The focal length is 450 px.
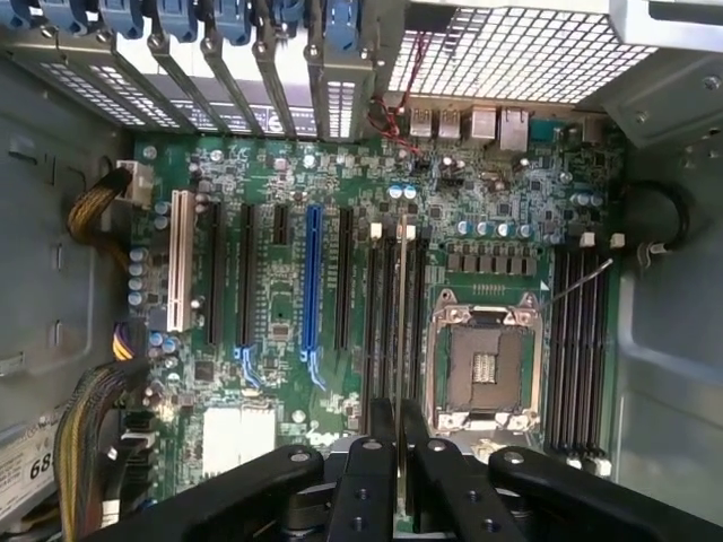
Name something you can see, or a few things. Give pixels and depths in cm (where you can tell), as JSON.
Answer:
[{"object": "ram", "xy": [398, 328]}, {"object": "motherboard", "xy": [272, 328], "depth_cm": 28.5}, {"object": "CPU socket", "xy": [485, 366], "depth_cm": 29.3}]

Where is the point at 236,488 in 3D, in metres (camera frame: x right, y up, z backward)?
(-0.024, -0.042, -0.086)

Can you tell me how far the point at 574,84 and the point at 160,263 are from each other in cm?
25.7

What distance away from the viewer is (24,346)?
197mm

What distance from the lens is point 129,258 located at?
274 millimetres

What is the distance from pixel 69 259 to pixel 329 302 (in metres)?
0.146

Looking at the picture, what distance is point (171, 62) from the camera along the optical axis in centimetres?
18.1

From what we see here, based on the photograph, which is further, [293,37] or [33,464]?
[33,464]

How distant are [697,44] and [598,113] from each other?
108mm

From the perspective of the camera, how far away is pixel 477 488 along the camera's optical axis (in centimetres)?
8.6

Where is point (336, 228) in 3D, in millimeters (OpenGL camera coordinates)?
(-16, 30, -286)

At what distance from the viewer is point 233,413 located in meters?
0.280

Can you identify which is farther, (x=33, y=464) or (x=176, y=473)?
(x=176, y=473)

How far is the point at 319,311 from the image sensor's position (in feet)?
0.938

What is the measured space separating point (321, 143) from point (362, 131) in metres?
0.030

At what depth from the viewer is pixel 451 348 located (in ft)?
0.949

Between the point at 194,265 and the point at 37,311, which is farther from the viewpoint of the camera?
the point at 194,265

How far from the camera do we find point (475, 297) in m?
0.292
